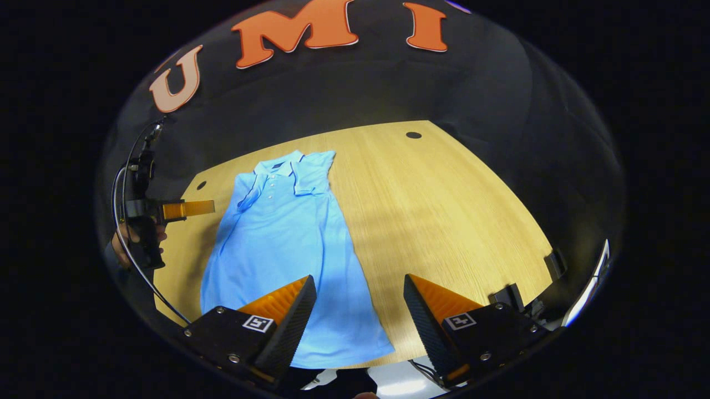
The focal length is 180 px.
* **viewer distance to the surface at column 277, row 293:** 0.104 m
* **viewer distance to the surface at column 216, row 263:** 0.251 m
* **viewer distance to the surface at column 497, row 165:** 0.568 m
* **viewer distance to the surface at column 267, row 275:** 0.241 m
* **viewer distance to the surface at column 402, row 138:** 0.521 m
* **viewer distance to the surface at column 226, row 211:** 0.362 m
